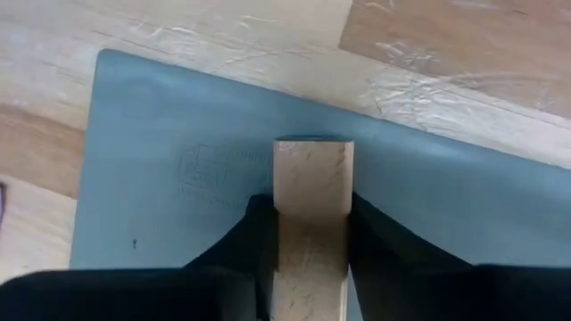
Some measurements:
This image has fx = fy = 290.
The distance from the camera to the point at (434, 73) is 9.0 centimeters.
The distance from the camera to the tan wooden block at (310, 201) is 8.9 centimeters.
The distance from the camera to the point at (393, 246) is 6.7 centimeters.
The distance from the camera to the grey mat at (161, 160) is 10.4 centimeters.
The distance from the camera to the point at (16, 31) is 10.1 centimeters.
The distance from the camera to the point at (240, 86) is 9.7 centimeters.
